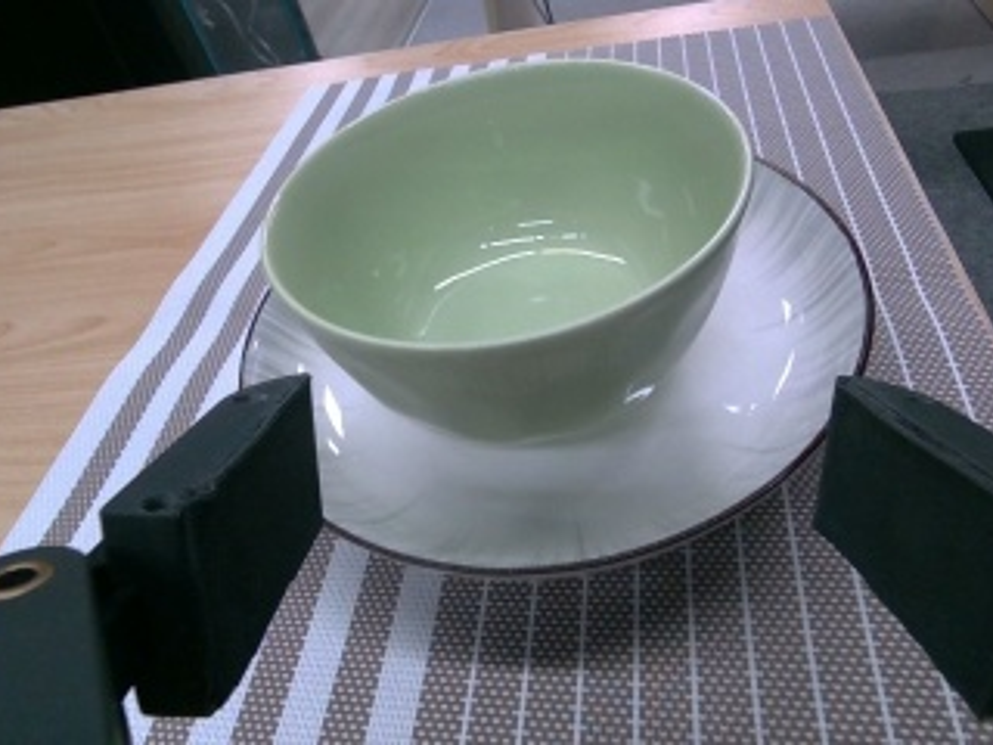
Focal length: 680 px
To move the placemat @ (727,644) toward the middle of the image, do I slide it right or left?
left
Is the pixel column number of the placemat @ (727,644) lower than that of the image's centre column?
no
